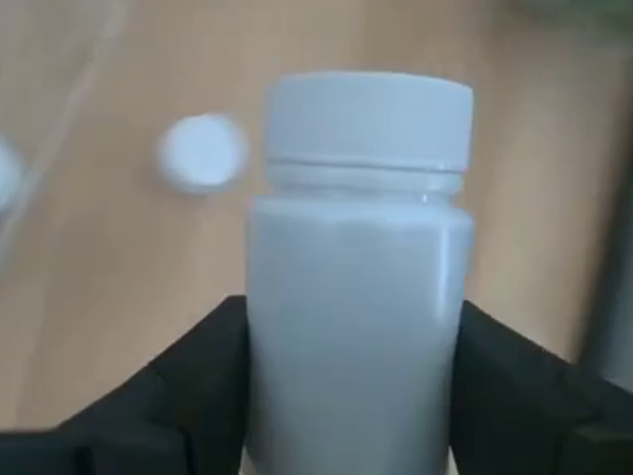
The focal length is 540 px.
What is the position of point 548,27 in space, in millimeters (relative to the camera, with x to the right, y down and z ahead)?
(169, -155, 396)

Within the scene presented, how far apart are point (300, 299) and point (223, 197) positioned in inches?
10.42

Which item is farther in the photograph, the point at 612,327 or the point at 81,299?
the point at 612,327

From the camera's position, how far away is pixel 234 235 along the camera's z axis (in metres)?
0.34

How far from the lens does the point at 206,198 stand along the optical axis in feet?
1.10

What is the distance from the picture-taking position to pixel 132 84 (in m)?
0.32

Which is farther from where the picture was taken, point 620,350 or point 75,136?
point 620,350

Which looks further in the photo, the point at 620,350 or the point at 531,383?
the point at 620,350

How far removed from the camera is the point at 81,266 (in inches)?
12.33

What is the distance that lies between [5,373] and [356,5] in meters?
0.32

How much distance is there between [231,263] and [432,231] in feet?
0.90

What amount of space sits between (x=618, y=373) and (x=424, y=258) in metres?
0.39

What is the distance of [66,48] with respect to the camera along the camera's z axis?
30.2 centimetres

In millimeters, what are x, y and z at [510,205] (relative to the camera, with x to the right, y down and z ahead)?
(145, -25, 409)

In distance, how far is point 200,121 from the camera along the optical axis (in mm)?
256

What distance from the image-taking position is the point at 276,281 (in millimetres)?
86

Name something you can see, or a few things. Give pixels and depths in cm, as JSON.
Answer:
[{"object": "pill bottle", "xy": [361, 284], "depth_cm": 8.1}]

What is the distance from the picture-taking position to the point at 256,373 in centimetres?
8.9
